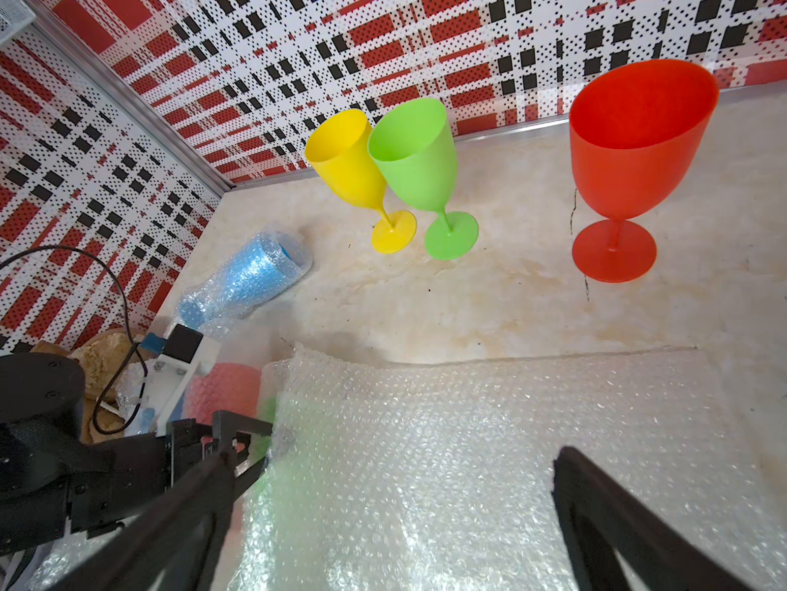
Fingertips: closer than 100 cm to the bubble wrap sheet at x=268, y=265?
Yes
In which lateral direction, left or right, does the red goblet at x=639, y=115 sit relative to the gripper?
right
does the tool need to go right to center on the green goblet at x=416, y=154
Yes
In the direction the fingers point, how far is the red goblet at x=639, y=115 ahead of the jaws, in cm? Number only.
21.9
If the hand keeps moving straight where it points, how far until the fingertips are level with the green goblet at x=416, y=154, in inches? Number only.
10.4
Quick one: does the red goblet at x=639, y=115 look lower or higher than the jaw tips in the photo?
Higher
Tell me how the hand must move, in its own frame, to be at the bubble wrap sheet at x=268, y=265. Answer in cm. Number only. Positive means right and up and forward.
[-17.9, -9.7, 38.4]
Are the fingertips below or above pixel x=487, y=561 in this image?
Above
